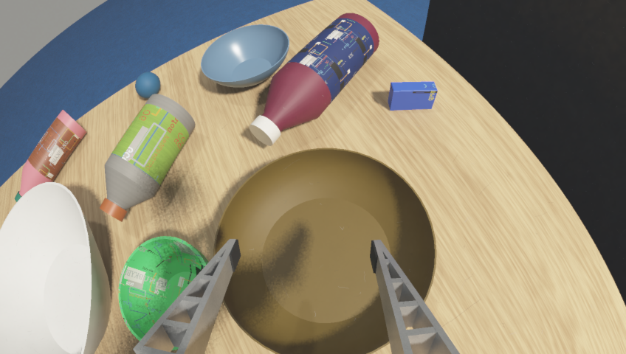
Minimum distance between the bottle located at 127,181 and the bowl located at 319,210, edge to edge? 10.3 cm
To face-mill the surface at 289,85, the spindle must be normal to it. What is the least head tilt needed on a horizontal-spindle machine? 61°
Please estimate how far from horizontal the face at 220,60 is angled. 49°
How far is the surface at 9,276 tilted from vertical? 33°
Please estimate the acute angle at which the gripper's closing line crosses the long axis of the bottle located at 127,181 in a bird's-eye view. 69°
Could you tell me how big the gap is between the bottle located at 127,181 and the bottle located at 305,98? 7.6 cm
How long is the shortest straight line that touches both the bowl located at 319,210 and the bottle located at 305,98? 3.2 cm
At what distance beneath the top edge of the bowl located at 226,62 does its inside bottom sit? 3.8 cm
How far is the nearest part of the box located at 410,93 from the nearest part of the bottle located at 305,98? 4.3 cm
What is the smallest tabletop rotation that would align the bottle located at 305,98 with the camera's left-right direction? 55°
